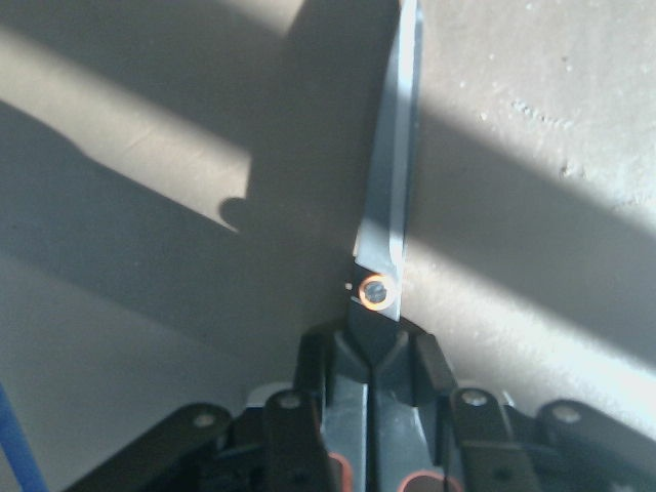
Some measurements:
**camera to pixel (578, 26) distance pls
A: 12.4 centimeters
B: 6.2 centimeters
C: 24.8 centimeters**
A

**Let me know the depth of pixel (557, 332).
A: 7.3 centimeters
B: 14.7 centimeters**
B

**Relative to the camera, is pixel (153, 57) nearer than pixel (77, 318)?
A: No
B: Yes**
B

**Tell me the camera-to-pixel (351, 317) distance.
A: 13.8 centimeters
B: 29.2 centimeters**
A

